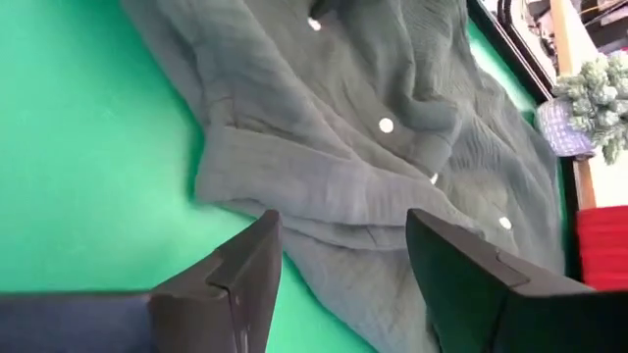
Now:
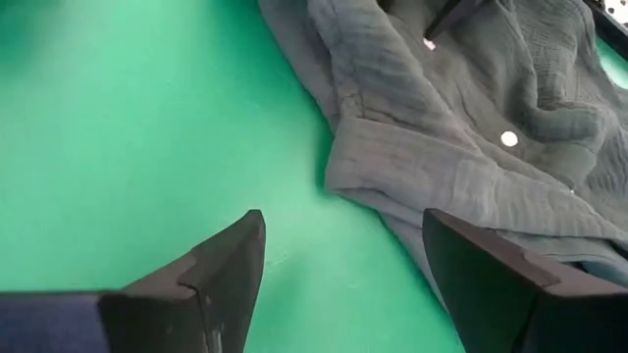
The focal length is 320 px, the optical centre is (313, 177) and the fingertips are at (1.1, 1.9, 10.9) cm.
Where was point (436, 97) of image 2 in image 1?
[309, 106]
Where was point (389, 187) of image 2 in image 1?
[264, 196]
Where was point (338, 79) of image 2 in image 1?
[206, 80]
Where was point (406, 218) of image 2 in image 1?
[283, 223]
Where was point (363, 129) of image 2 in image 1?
[234, 139]
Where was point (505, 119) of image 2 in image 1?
[384, 106]
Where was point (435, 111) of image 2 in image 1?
[307, 120]
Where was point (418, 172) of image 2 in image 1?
[292, 180]
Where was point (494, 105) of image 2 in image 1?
[374, 92]
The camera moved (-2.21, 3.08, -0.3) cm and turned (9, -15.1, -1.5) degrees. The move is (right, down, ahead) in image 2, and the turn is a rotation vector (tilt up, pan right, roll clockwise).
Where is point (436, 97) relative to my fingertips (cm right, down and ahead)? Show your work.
In image 1: (309, 106)
Lens distortion: small
Without the rotation = (309, 106) rotated by (-9, 15.1, 1.5) degrees = (396, 157)
Parallax in y = 157 - 97 = 60 px
Pixels from centre = 157 - 177 = -20 px
Depth = (focal length * move down - pixels from centre * move ahead) / parallax = (320 * 3.08 - (-20) * (-0.3)) / 60 = (985.6 - 6) / 60 = 979.6 / 60 = 16.3 cm
Right of the camera = (x - centre x) * depth / focal length = (436 - 313) * 16.3 / 320 = 6.3 cm
Down from the camera = (y - centre y) * depth / focal length = (97 - 177) * 16.3 / 320 = -4.1 cm
Offset = (right, down, depth) - fingertips = (6.3, -4.1, 16.3) - (1.1, 1.9, 10.9) = (5.2, -6.0, 5.4) cm
Between the fingers? no
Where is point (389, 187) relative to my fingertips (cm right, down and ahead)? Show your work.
In image 1: (264, 196)
Lens distortion: small
Without the rotation = (264, 196) rotated by (-9, 15.1, 1.5) degrees = (348, 247)
Parallax in y = 247 - 187 = 60 px
Pixels from centre = 247 - 177 = 70 px
Depth = (focal length * move down - pixels from centre * move ahead) / parallax = (320 * 3.08 - 70 * (-0.3)) / 60 = (985.6 - (-21)) / 60 = 1006.6 / 60 = 16.8 cm
Right of the camera = (x - centre x) * depth / focal length = (389 - 313) * 16.8 / 320 = 4.0 cm
Down from the camera = (y - centre y) * depth / focal length = (187 - 177) * 16.8 / 320 = 0.5 cm
Offset = (right, down, depth) - fingertips = (4.0, 0.5, 16.8) - (1.1, 1.9, 10.9) = (2.9, -1.4, 5.9) cm
Between the fingers? no
